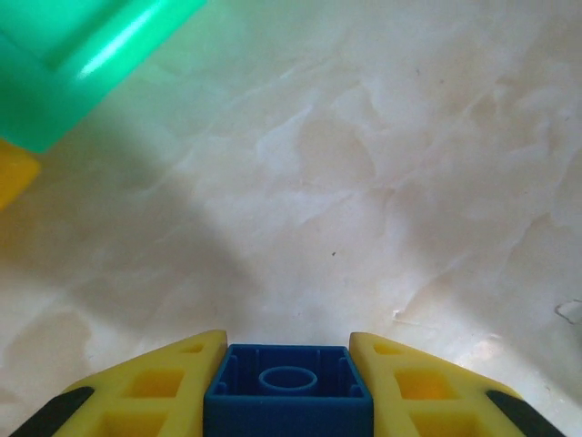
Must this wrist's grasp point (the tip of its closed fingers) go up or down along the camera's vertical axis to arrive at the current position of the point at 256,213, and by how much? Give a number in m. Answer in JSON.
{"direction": "up", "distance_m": 0.037}

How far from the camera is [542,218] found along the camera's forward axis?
109 millimetres

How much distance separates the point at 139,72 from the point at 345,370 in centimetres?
10.1

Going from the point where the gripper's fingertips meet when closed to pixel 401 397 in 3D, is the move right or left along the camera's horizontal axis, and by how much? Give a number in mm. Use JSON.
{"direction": "right", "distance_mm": 19}

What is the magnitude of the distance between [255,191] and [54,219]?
0.195 ft

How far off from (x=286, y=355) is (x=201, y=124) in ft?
0.228

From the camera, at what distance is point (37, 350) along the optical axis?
0.335 ft

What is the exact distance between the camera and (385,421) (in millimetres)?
60

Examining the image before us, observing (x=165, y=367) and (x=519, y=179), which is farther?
(x=519, y=179)

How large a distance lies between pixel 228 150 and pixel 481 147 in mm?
77

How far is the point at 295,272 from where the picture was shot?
106 mm

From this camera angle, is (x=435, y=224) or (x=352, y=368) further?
(x=435, y=224)

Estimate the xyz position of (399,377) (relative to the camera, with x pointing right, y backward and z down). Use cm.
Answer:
(2.2, -7.0, 3.0)

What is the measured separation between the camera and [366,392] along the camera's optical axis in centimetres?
6.9

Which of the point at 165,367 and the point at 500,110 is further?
the point at 500,110

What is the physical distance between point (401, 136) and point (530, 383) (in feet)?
0.277

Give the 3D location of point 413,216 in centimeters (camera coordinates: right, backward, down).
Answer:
(3.9, -10.7, -0.2)

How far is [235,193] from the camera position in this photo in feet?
0.347

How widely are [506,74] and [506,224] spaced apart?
1.84 inches

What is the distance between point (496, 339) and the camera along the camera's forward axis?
10.7 cm

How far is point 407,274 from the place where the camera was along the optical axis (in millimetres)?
107

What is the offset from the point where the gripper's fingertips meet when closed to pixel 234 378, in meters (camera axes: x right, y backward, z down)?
(-0.013, 0.008, 0.003)

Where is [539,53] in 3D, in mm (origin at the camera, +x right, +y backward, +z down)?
(80, -111, -53)

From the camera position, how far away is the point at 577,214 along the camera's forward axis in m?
0.109

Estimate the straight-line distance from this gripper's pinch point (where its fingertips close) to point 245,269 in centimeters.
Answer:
2.6
